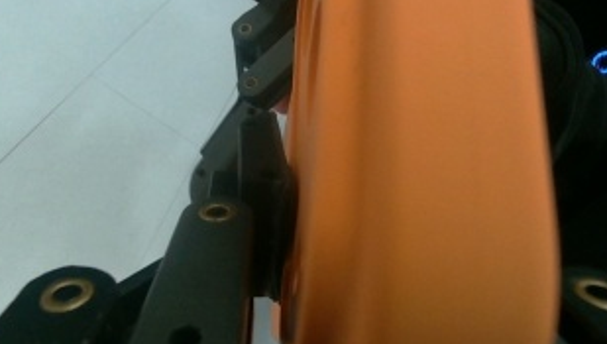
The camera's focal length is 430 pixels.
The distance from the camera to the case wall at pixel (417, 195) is 2.0 inches.
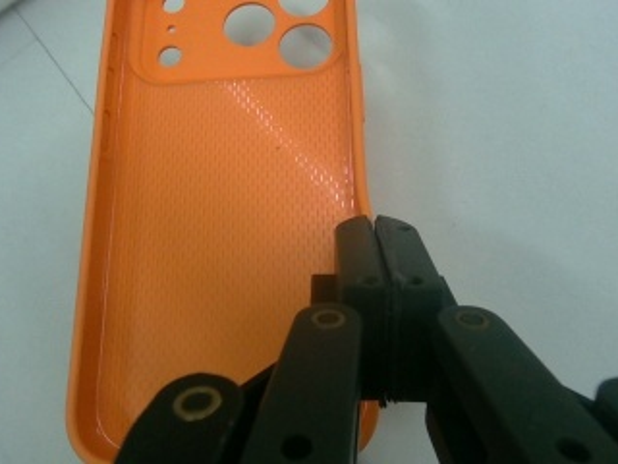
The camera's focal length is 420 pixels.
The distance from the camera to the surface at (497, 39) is 6.0 inches.
